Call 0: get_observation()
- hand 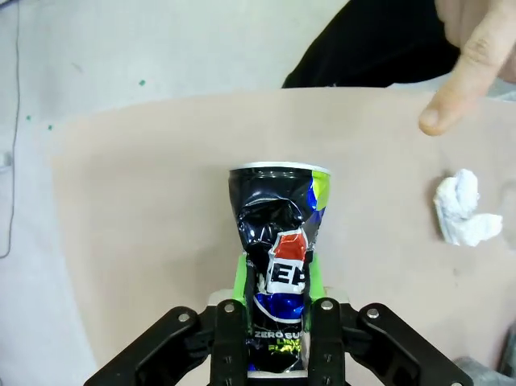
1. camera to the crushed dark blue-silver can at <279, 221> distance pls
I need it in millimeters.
approximately 126 millimetres
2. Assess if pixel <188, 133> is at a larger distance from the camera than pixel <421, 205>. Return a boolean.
false
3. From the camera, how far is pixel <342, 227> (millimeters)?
approximately 206 millimetres
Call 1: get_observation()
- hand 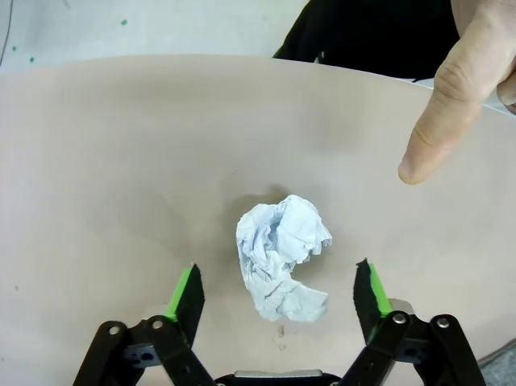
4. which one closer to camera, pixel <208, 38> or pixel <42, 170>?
pixel <42, 170>
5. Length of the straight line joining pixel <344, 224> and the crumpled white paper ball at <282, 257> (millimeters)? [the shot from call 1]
approximately 54 millimetres
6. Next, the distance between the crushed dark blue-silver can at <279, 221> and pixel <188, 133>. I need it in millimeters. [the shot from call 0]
approximately 99 millimetres
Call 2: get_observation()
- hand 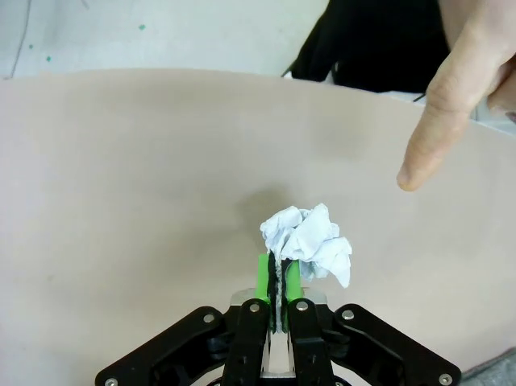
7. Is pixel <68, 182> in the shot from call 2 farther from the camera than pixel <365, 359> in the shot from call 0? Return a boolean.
true
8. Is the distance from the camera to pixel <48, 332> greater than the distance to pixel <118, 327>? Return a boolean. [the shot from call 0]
true
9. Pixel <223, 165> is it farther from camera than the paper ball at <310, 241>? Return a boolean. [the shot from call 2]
true
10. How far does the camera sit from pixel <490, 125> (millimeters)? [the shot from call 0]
approximately 240 millimetres
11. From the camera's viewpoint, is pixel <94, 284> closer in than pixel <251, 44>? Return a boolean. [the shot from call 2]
true
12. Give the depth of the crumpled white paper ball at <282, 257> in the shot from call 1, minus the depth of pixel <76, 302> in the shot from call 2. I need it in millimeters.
-33 millimetres
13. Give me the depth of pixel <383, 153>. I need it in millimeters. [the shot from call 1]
approximately 171 millimetres
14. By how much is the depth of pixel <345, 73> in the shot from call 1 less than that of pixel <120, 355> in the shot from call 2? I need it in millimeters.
28 millimetres
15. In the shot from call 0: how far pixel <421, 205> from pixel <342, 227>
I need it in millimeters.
approximately 77 millimetres
